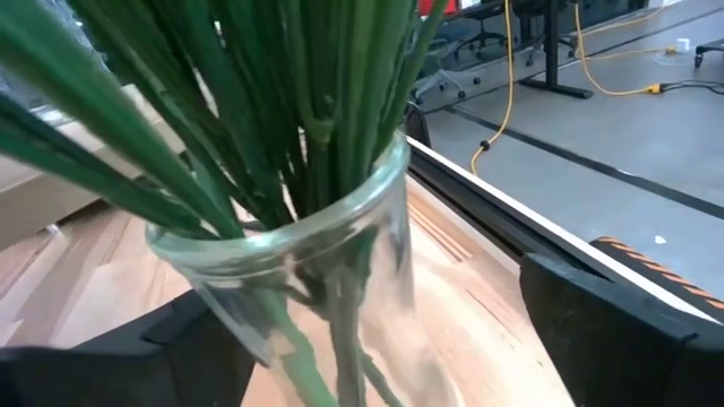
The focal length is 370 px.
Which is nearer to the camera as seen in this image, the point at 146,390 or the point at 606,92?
the point at 146,390

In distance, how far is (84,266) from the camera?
368 mm

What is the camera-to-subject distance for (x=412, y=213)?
0.304m

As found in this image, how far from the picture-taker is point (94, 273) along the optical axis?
351 millimetres

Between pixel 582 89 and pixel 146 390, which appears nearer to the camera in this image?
pixel 146 390

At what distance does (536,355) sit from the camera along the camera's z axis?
6.79 inches

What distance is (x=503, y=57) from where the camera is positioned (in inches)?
141.20

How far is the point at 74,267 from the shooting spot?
0.371 metres

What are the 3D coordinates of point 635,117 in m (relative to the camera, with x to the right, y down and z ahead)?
(1.563, -0.509, 2.126)

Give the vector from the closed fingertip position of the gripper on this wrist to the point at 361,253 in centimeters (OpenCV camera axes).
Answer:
(-1.2, -0.9, -4.1)

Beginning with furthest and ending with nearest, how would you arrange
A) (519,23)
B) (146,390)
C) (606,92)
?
1. (519,23)
2. (606,92)
3. (146,390)

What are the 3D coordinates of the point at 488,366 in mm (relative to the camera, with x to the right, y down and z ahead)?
(57, 78, 173)

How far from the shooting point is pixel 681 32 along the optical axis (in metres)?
3.146

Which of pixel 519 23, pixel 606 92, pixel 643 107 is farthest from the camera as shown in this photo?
pixel 519 23

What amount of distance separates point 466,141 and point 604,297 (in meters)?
2.415

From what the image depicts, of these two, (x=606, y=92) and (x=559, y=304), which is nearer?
(x=559, y=304)

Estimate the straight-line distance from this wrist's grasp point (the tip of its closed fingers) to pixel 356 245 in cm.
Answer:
4.6

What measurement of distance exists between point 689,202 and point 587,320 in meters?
1.813

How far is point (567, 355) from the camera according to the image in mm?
85

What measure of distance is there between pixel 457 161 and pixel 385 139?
2.188 m

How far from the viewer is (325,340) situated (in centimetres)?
7.5

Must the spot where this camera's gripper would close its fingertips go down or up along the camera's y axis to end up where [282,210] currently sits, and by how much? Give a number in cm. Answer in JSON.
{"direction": "up", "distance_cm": 1.7}

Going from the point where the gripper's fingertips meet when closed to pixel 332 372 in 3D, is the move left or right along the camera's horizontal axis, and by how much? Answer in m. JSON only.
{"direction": "left", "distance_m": 0.019}

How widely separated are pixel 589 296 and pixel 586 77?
3.361m

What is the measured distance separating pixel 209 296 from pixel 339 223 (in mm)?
29

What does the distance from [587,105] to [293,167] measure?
283.2 cm

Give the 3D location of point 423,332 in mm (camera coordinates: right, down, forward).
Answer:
(29, 69, 195)
